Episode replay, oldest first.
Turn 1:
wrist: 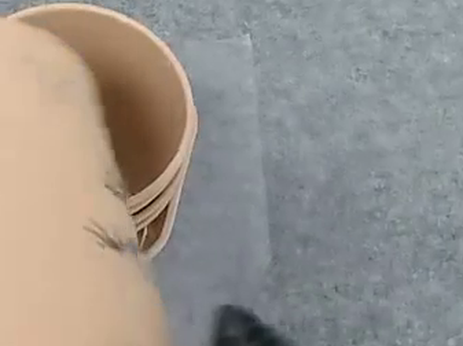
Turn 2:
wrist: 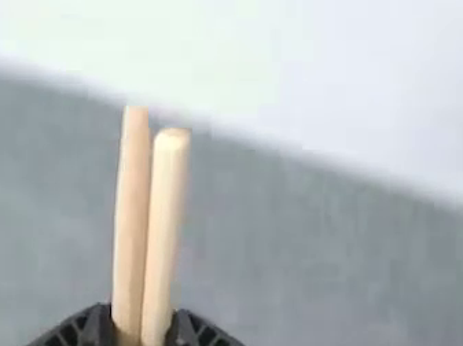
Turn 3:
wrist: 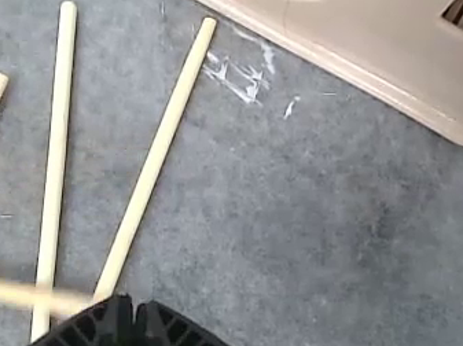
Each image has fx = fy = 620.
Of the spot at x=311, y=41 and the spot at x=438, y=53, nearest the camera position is the spot at x=438, y=53.
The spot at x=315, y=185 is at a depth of 214 mm.
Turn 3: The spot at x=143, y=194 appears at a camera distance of 208 mm.
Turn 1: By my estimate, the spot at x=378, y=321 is 412 mm from the camera.
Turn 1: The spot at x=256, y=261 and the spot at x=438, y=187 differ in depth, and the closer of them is the spot at x=256, y=261.
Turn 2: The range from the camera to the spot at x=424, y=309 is 382 mm.
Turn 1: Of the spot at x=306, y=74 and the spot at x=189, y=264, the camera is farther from the spot at x=306, y=74.
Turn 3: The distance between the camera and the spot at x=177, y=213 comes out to 210 mm.
